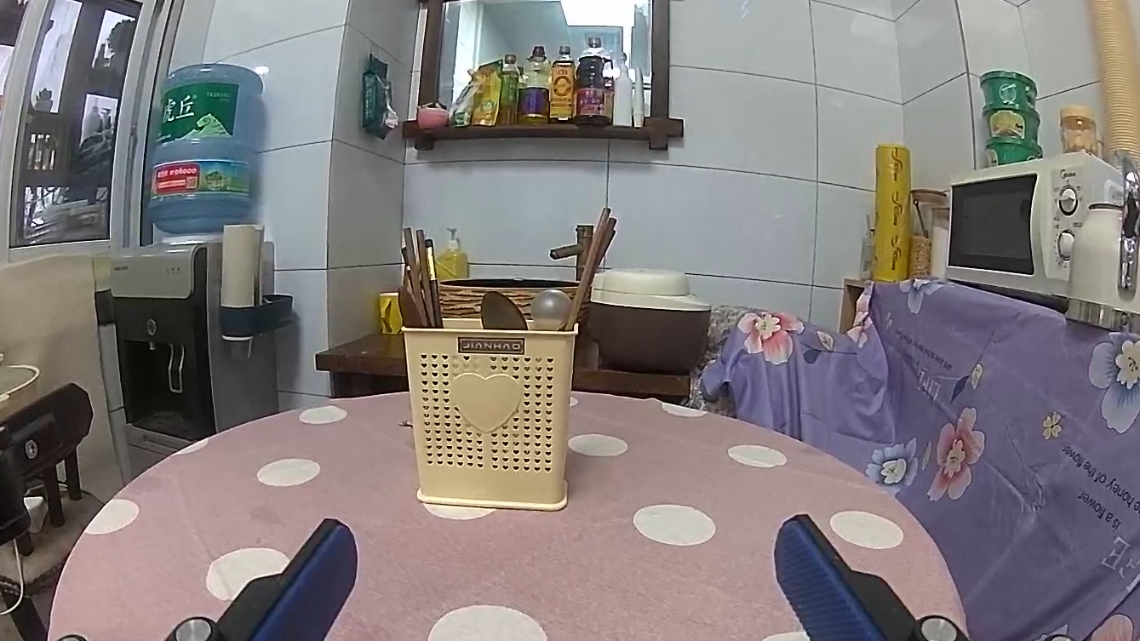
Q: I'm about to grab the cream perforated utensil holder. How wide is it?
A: 12.9 centimetres.
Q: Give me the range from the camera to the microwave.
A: 72.1 centimetres.
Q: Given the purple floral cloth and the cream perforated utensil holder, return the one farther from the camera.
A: The purple floral cloth.
